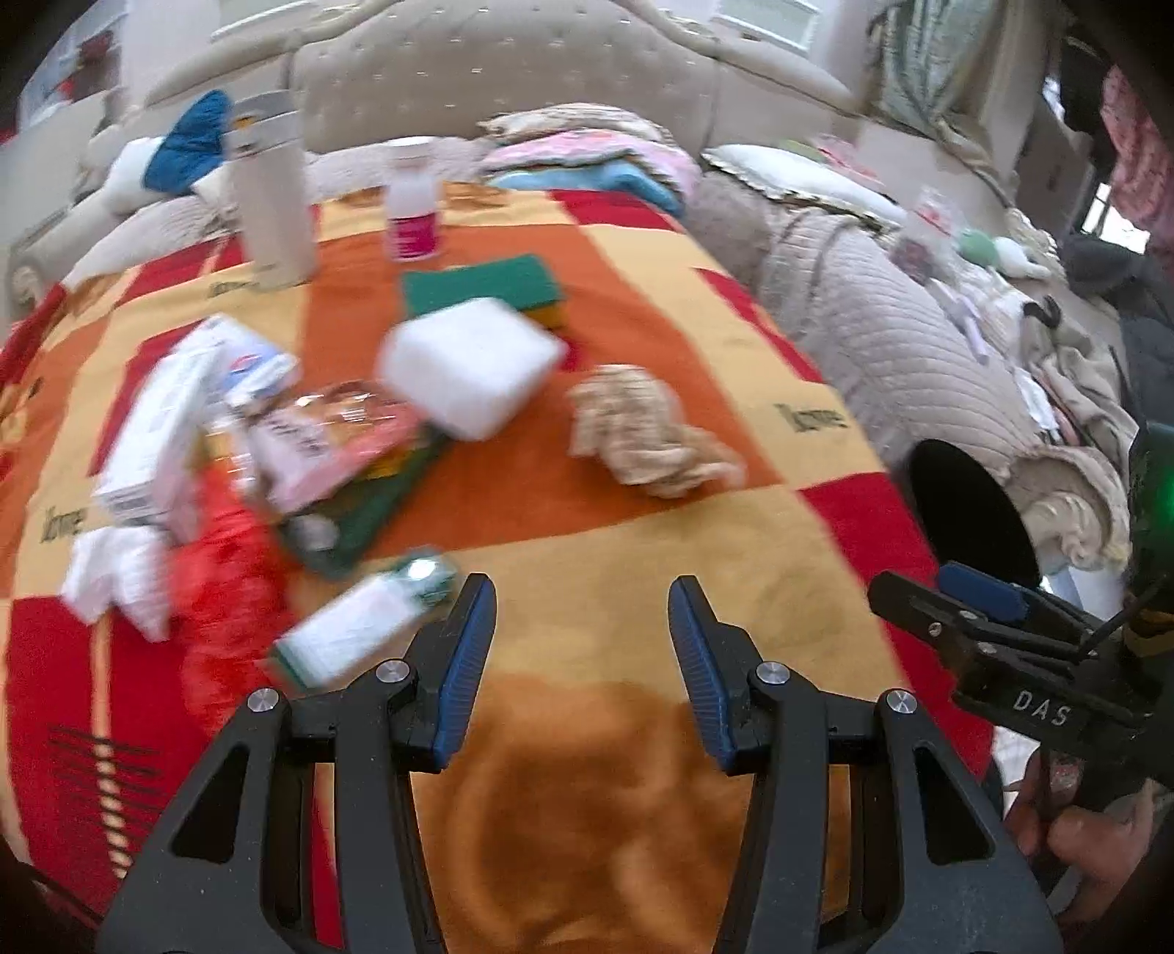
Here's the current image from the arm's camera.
Wiping the photo from its right edge toward its left edge, which gets reached sooner, the crumpled beige tissue or the white tumbler? -> the crumpled beige tissue
If one sentence says the bin near (969, 507) is not left of centre and another says the bin near (969, 507) is not right of centre, which sentence is wrong, the first or the second? -> the second
To approach the bin near (969, 507), should a gripper at the image's centre head right or left in the picture? -> right
Which direction, left or right, would you tug the white tumbler to get it nearer the middle of the image? -> right
Would it be a mistake to describe the crumpled beige tissue as being to the left of the green cap near (427, 576) in this photo? -> yes
To get the green cap near (427, 576) sharp after focusing on the white tumbler, would the focus have to move farther out? -> no
